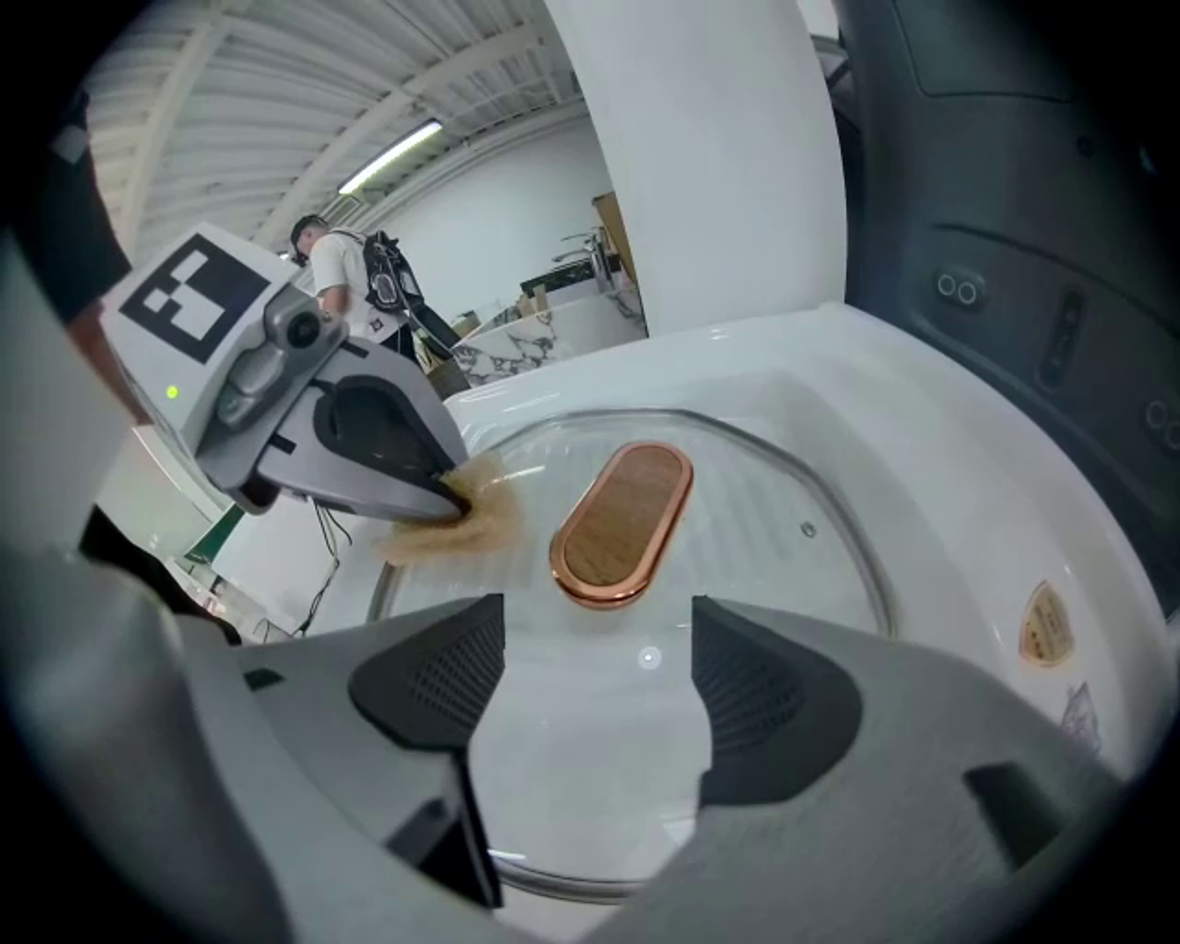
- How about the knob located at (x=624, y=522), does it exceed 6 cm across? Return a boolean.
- False
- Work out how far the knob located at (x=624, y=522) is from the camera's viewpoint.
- Roughly 9.6 cm from the viewpoint.
